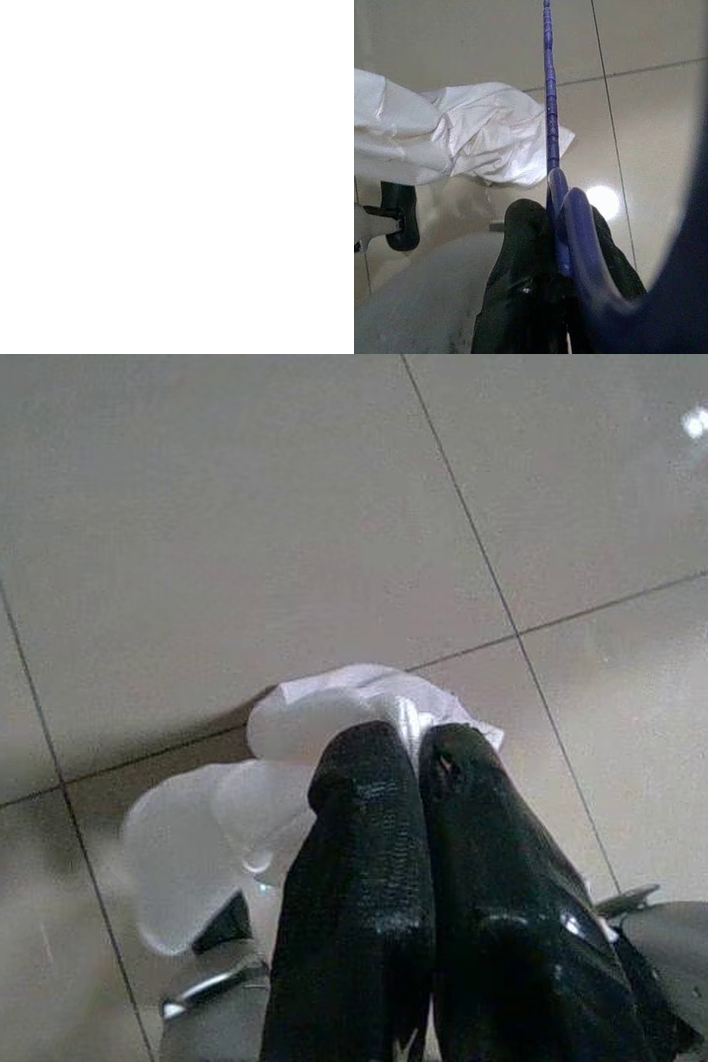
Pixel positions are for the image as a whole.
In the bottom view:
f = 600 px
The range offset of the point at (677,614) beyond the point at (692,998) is fifty-eight centimetres.
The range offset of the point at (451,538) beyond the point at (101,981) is twenty-one centimetres.
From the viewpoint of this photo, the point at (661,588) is eighty-nine centimetres away.
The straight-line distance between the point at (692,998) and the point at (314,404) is eighty-one centimetres.
